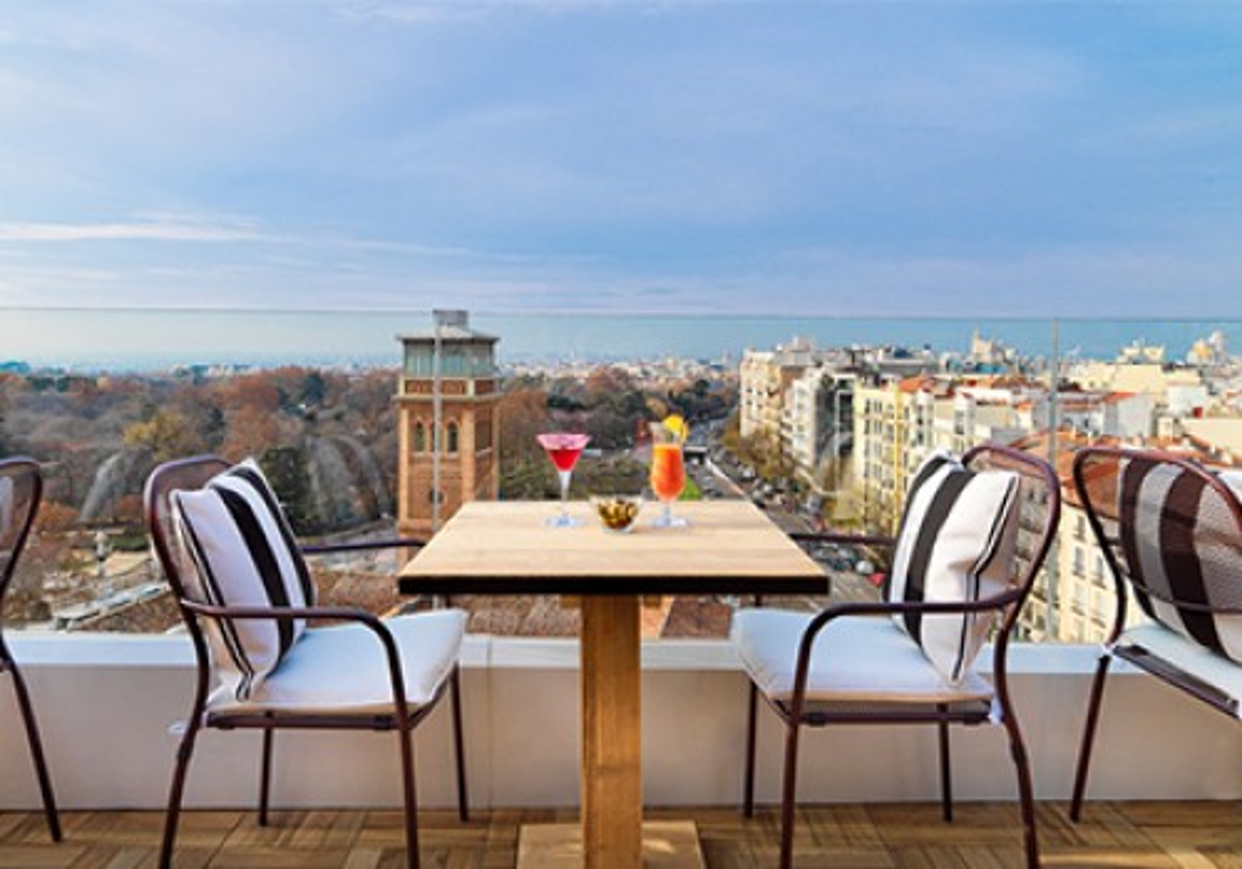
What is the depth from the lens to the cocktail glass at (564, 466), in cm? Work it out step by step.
Edges: (562, 432), (562, 526)
Actual size across the view ≈ 22.4 cm
Size in pixels = 526 − 432 = 94 px
Focal length ≈ 810 px
Depth = focal length × actual size ÷ size in pixels = 810 × 22.4 ÷ 94 = 193.0 cm
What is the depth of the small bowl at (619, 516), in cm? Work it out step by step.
Edges: (593, 506), (641, 506)
Actual size across the view ≈ 10.1 cm
Size in pixels = 641 − 593 = 48 px
Depth = focal length × actual size ÷ size in pixels = 810 × 10.1 ÷ 48 = 170.4 cm
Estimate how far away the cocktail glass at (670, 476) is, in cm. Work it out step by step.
Edges: (670, 413), (669, 527)
Actual size across the view ≈ 26.5 cm
Size in pixels = √((670 − 669)² + (527 − 413)²) = 114 px
Depth = focal length × actual size ÷ size in pixels = 810 × 26.5 ÷ 114 = 188.3 cm
